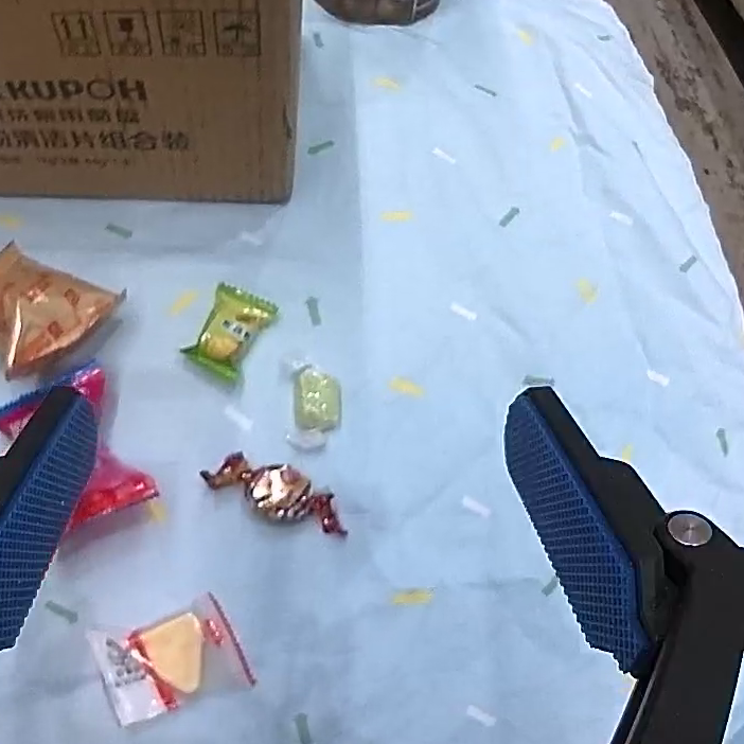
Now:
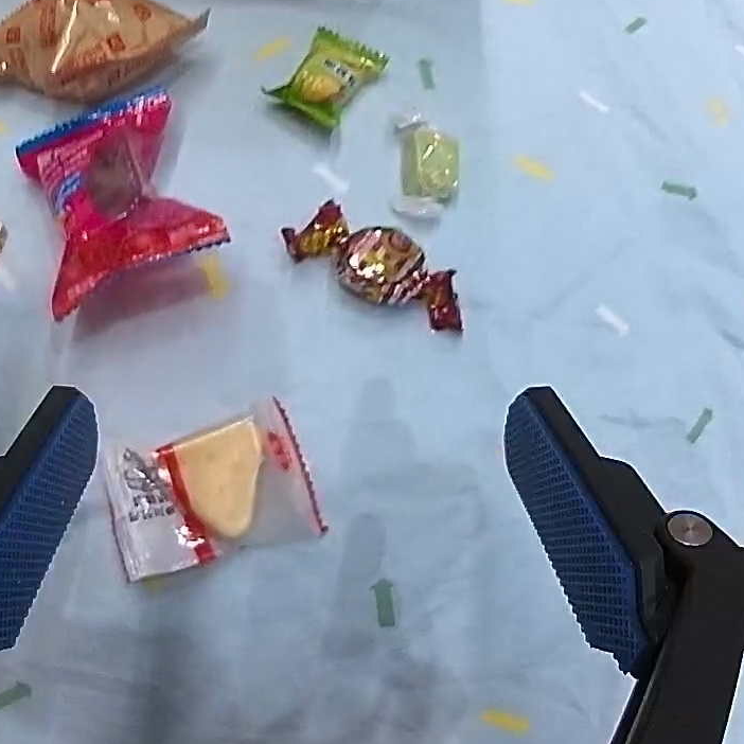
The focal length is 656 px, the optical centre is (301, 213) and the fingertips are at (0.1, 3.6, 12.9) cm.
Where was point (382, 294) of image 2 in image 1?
[280, 514]
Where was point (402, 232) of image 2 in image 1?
[292, 467]
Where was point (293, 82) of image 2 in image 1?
[199, 343]
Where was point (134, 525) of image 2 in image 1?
[119, 688]
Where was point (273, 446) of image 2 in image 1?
[209, 630]
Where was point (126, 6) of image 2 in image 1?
[59, 294]
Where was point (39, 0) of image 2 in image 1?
out of view
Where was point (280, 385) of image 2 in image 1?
[212, 584]
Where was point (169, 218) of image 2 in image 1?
[112, 480]
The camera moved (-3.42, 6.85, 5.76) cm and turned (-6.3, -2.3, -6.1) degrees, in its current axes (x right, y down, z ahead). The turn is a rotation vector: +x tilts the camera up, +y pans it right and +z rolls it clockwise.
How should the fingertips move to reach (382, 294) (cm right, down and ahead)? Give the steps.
In image 1: (280, 514)
Lens distortion: too large to triangulate
Depth ≈ 19.6 cm
Right of the camera = (x - centre x) * depth / focal length = (382 - 301) * 19.6 / 656 = 2.4 cm
Down from the camera = (y - centre y) * depth / focal length = (294 - 213) * 19.6 / 656 = 2.4 cm
Offset = (right, down, depth) - fingertips = (2.4, 2.4, 19.6) - (0.1, 3.6, 12.9) = (2.3, -1.2, 6.7) cm
If I closed now, would that point be between the fingertips? no
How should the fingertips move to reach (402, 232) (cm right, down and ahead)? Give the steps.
In image 1: (292, 467)
Lens distortion: too large to triangulate
Depth ≈ 20.1 cm
Right of the camera = (x - centre x) * depth / focal length = (402 - 301) * 20.1 / 656 = 3.1 cm
Down from the camera = (y - centre y) * depth / focal length = (232 - 213) * 20.1 / 656 = 0.6 cm
Offset = (right, down, depth) - fingertips = (3.1, 0.6, 20.1) - (0.1, 3.6, 12.9) = (3.0, -3.0, 7.2) cm
If I closed now, would that point be between the fingertips? no
